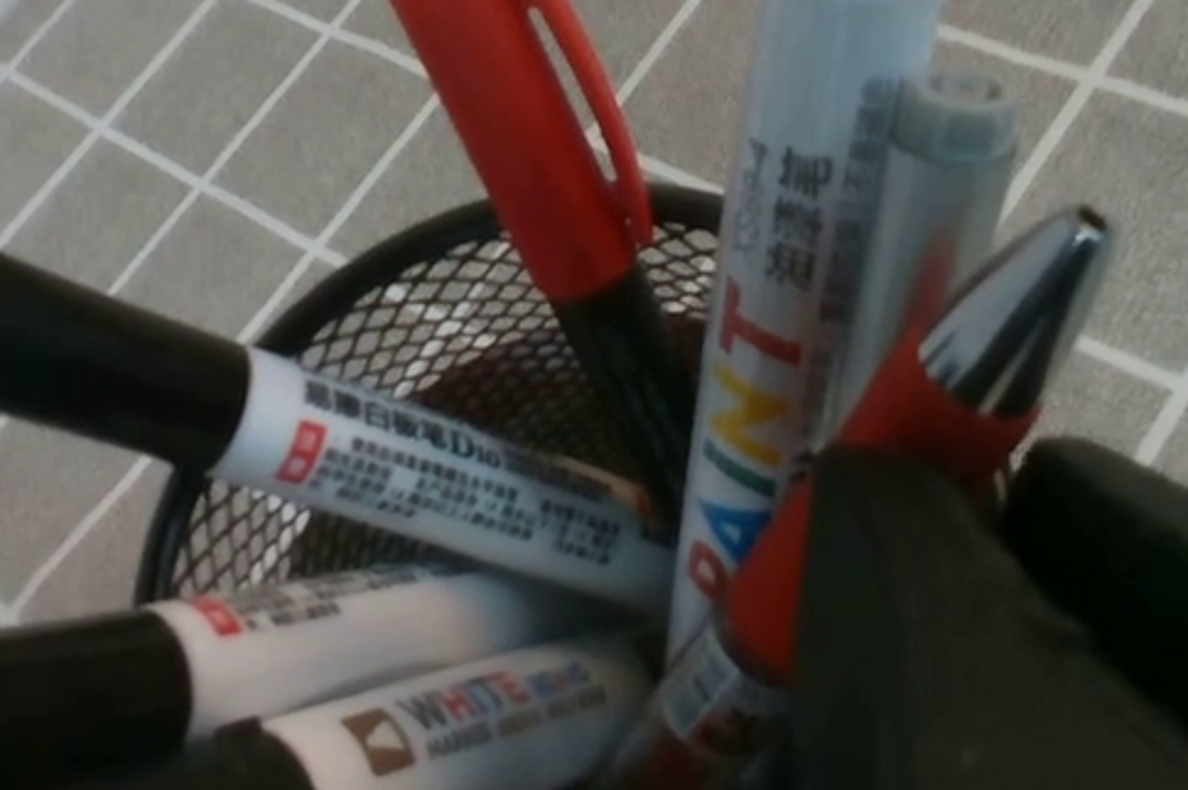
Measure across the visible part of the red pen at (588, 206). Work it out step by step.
Physical size ≈ 1.5 cm
Opposite edges: (514, 243), (641, 180)
Apparent size = √((641 − 514)² + (243 − 180)²) = 142 px
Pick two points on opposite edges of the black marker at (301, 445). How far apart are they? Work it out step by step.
Physical size ≈ 1.3 cm
Opposite edges: (285, 499), (322, 377)
Apparent size = √((322 − 285)² + (499 − 377)²) = 127 px
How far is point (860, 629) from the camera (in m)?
0.09
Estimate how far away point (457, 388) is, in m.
0.18
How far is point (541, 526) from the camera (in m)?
0.16
